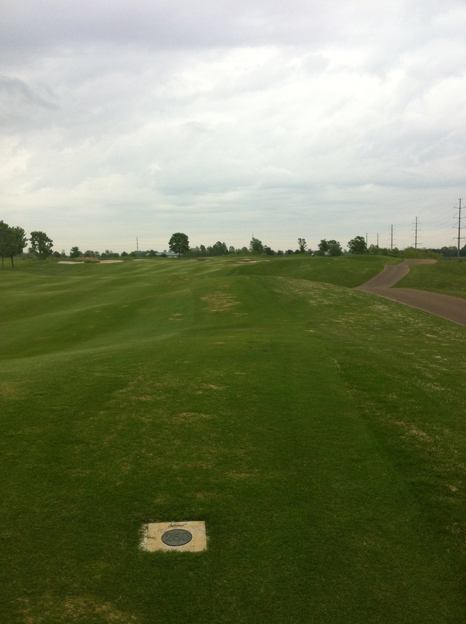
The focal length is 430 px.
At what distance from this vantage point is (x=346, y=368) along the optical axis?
1633 cm

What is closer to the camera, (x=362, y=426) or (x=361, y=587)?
(x=361, y=587)

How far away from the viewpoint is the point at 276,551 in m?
6.97

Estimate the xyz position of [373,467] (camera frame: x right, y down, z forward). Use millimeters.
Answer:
(3093, 3429, 9468)

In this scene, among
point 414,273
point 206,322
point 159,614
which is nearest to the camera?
point 159,614

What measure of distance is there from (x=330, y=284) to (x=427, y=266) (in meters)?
23.5

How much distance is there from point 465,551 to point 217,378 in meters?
8.47

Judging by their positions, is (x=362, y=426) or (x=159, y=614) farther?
(x=362, y=426)

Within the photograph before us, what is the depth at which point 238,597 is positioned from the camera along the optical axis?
6.12m

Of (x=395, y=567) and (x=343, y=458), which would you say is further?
(x=343, y=458)

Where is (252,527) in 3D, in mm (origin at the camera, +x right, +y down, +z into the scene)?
(333, 3743, 7462)

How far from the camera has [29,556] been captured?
660cm

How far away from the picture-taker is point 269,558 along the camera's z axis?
22.4ft

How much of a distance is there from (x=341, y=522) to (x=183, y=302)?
30.1 metres

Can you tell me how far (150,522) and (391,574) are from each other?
4035mm

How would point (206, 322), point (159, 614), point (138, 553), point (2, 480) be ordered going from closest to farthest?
point (159, 614) → point (138, 553) → point (2, 480) → point (206, 322)

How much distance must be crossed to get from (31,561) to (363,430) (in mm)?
8028

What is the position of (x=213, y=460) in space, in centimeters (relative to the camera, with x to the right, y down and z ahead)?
(-43, 324, 943)

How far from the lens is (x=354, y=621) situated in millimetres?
5841

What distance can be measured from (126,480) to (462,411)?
9907 mm

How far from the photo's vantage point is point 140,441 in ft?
32.6

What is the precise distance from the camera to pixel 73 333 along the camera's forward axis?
93.2ft

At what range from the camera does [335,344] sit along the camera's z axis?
68.1 feet
